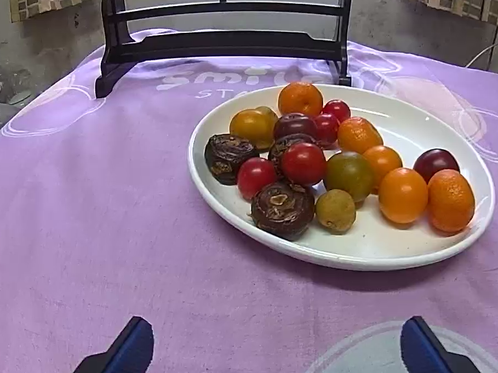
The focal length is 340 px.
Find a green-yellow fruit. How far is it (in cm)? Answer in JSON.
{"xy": [348, 175], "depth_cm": 22.8}
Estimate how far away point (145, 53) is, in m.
0.438
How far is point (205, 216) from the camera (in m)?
0.244
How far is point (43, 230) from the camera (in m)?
0.222
